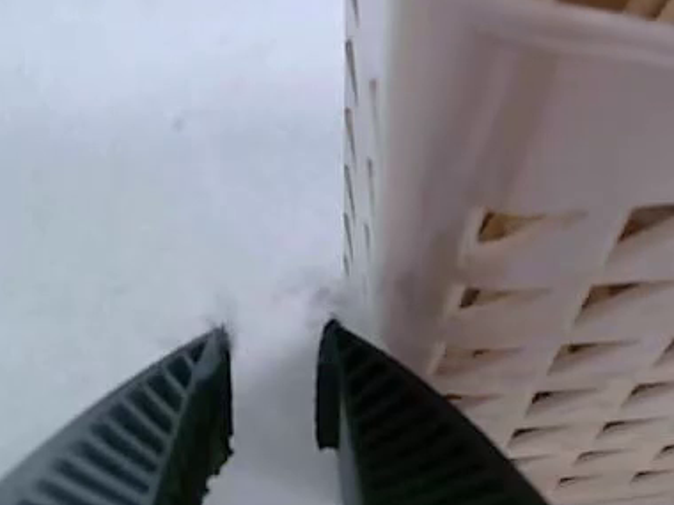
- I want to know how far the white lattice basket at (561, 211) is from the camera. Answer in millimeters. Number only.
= 94
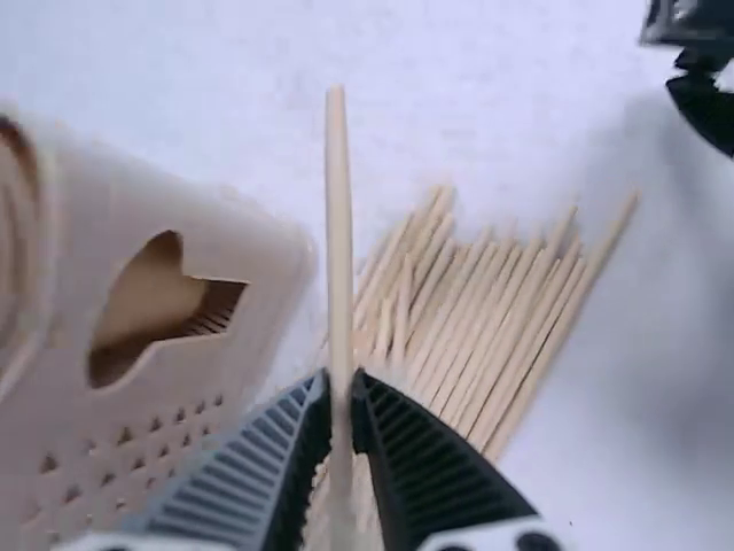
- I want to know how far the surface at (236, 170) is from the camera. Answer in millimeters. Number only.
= 264
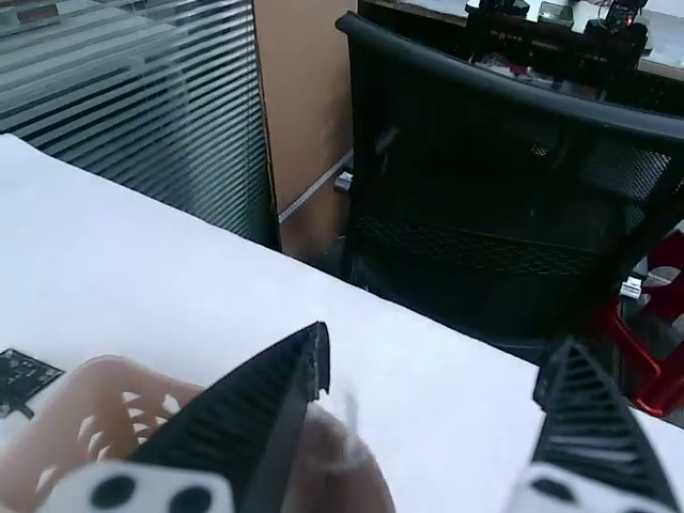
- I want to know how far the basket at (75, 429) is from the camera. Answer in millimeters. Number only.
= 232
